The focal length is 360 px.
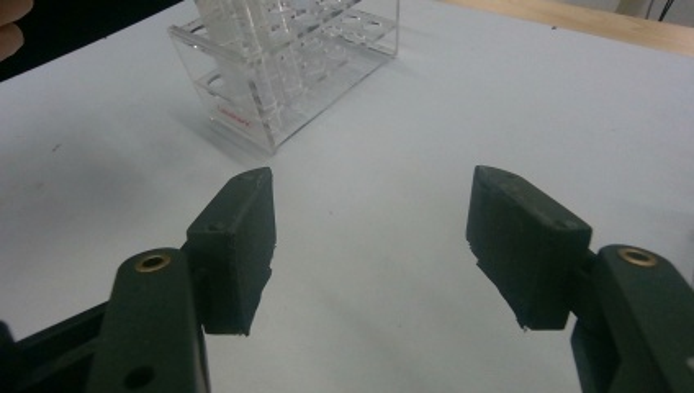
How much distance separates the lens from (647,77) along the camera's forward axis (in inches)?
10.62

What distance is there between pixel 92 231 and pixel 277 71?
0.155 m

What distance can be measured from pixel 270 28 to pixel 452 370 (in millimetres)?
219

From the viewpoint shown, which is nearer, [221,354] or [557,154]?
[221,354]

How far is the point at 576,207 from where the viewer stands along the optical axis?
20.4 centimetres

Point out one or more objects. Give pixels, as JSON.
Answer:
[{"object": "clear rack", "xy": [279, 74]}]

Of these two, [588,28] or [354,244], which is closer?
[354,244]

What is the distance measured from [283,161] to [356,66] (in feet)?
0.383

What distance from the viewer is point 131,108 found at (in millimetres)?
305

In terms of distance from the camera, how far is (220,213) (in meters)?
0.079

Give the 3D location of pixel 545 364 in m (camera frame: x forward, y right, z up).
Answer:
(0.155, 0.087, -0.074)

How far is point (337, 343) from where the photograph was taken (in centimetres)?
16.8

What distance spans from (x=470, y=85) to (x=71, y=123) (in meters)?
0.333

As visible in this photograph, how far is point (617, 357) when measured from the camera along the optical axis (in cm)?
6.1

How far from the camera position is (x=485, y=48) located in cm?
31.6

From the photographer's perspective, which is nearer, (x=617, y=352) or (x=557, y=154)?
(x=617, y=352)

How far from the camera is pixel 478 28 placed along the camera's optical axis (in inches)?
13.34

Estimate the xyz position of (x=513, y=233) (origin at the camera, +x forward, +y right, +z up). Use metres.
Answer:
(0.084, 0.039, -0.009)
